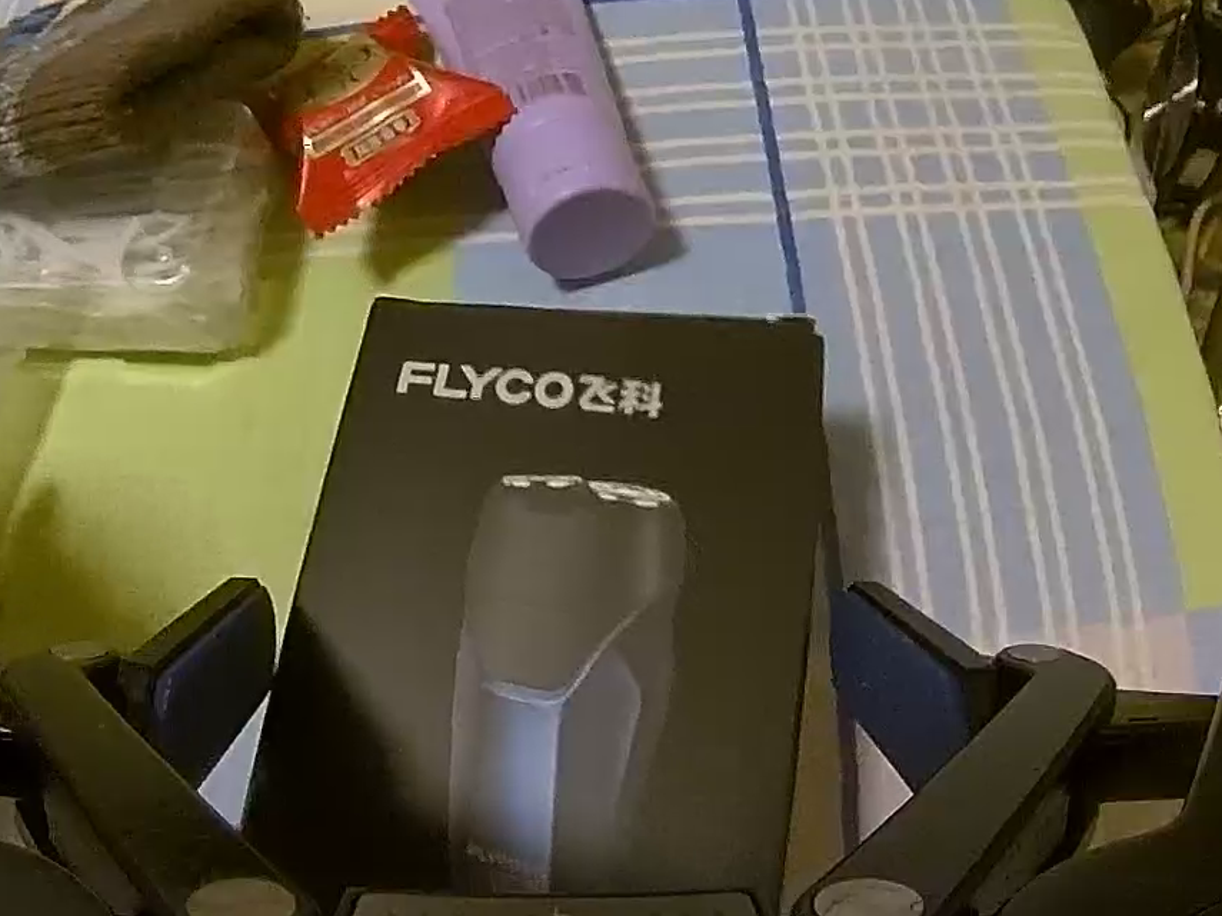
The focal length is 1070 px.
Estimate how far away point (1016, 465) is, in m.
0.20
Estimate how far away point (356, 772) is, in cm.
12.3
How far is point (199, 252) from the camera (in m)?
0.22
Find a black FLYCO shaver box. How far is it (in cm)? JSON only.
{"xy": [552, 606], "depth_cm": 12.8}
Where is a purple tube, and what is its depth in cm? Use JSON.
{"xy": [512, 20], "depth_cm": 25.4}
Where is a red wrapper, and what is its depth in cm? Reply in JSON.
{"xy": [360, 110], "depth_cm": 22.7}
